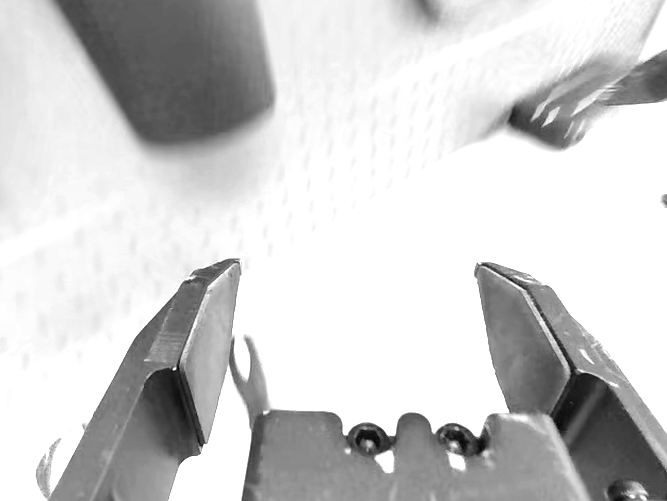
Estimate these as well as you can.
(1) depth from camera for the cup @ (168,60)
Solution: Approximately 134 millimeters.
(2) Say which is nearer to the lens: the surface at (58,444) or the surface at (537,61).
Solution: The surface at (58,444), it seems.
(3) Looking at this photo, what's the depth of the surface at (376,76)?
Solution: It's about 328 millimeters away.
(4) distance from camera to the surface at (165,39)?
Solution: Depth: 130 millimeters.
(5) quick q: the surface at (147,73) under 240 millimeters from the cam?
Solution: Yep
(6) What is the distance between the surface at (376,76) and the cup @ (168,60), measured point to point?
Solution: Best guess: 225 millimeters.
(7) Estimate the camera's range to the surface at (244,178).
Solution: Its depth is about 304 millimeters.
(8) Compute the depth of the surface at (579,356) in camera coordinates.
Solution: The surface at (579,356) sits about 79 millimeters away.
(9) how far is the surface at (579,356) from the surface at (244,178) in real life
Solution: Best guess: 262 millimeters.
